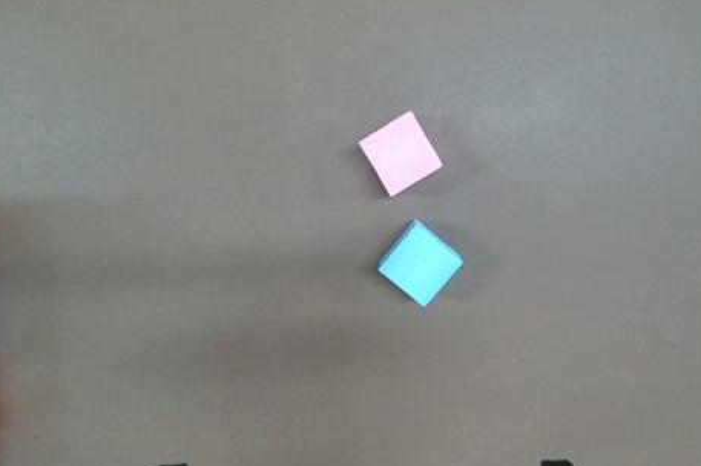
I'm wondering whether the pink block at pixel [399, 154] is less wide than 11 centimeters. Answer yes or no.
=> yes
